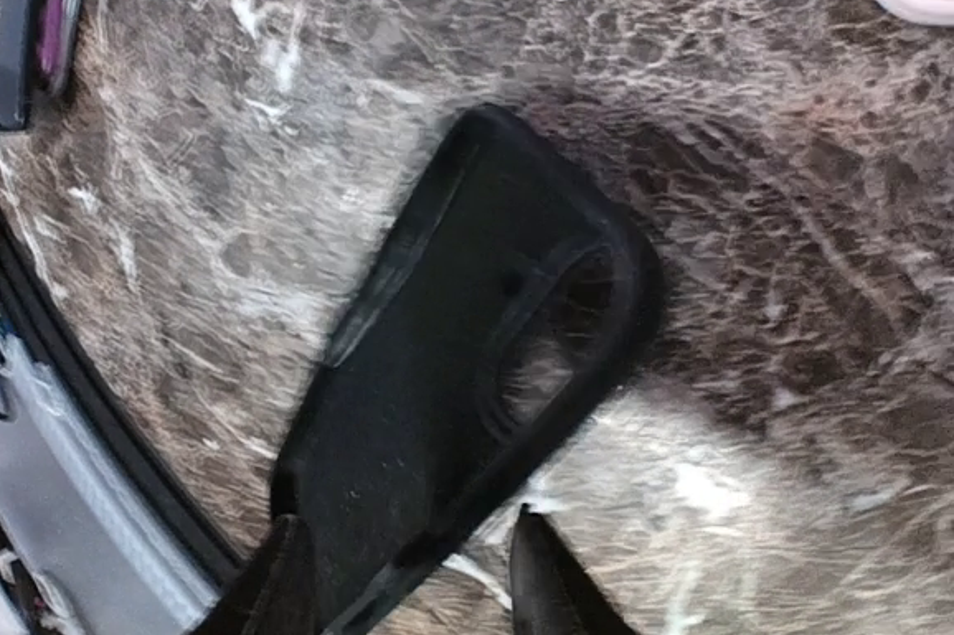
**In the left-right direction, how far is the case at [459, 385] from the fingers?**
Right 12 mm

**Along the gripper's pointing direction, how far is the fingertip plane from the case at [459, 385]?**
51 mm

